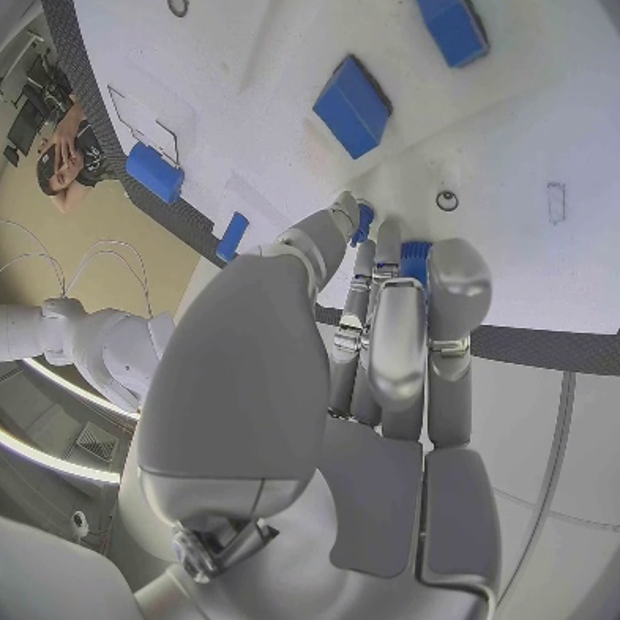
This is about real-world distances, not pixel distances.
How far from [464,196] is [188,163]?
0.218 metres

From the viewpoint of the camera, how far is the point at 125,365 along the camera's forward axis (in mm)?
202

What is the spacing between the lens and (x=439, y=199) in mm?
74

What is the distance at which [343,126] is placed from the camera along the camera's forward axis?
0.057m

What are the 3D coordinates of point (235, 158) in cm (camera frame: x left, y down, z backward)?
(5.3, -8.6, -13.2)

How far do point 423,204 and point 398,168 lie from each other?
2.1 centimetres

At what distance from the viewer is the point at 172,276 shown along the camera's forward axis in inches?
56.42

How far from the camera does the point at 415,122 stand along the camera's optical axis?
5.8 cm

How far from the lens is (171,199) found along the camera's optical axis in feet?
0.625

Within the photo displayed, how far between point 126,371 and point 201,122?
0.240 m

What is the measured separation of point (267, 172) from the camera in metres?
0.131

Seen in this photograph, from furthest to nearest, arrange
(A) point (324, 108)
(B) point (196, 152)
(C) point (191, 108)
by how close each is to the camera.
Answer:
(B) point (196, 152) → (C) point (191, 108) → (A) point (324, 108)

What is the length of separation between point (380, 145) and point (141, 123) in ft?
0.537

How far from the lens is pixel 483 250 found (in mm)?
94

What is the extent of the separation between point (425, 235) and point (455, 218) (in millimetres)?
23

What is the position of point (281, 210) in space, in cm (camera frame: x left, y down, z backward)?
(2.3, -6.3, -16.2)

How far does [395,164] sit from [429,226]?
0.037m

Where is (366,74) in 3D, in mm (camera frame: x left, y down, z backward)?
(-19, -61, -52)

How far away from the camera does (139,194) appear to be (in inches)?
15.04

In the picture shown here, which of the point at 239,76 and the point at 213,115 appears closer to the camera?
the point at 239,76

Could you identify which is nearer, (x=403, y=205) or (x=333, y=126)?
(x=333, y=126)

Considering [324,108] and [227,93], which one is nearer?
[324,108]

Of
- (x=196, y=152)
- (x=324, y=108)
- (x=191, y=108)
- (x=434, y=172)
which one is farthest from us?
(x=196, y=152)
